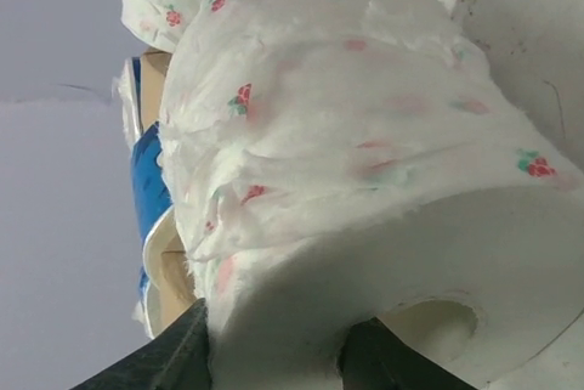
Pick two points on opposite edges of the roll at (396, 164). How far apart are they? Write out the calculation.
True size ≈ 9.0 cm
Edge pixels: (183, 240), (527, 119)
Size in pixels = √((527 - 183)² + (240 - 119)²) = 365 px
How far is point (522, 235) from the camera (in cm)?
11.5
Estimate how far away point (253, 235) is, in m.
0.111
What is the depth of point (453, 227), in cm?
10.6
